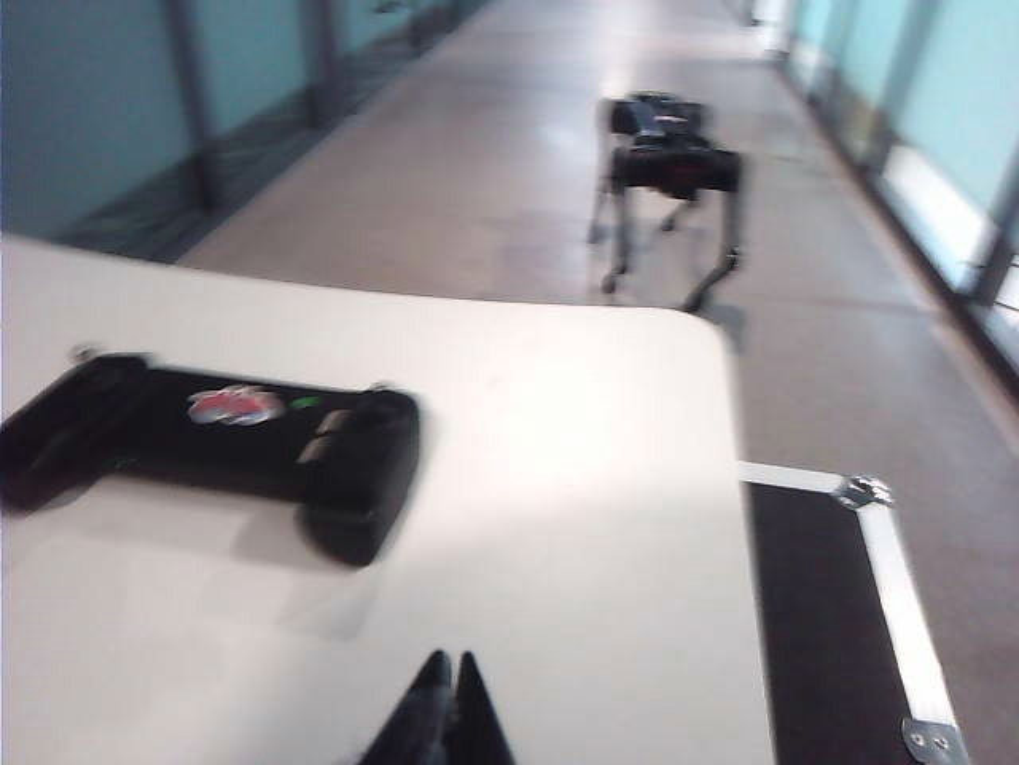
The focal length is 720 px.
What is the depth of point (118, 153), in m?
1.867
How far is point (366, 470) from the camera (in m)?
0.360
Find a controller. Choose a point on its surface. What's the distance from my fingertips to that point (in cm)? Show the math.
Where the fingertips would meet: pixel (451, 662), depth ~ 9.6 cm
Controller: pixel (330, 450), depth ~ 37.6 cm
Ahead = object depth - fingertip depth = 37.6 - 9.6 = 28.0 cm
Right of the fingertips ~ -8.9 cm
Down from the fingertips ~ -0.1 cm
Straight-line distance = sqrt(ahead**2 + right**2 + down**2) = sqrt(28.0**2 + (-8.9)**2 + (-0.1)**2) = 29.4 cm
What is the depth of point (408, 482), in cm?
39.6
